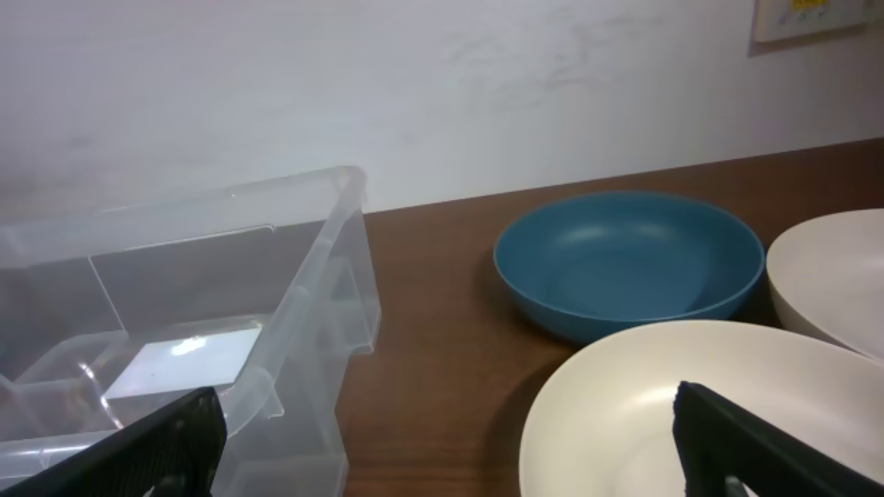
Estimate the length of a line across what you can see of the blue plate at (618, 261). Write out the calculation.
Actual size ≈ 20.2 cm
Edges: (505, 282), (757, 239)
Apparent size = √((757 - 505)² + (282 - 239)²) = 256 px
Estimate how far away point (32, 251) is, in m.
0.41
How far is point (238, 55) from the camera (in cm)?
55.5
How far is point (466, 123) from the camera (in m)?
0.58
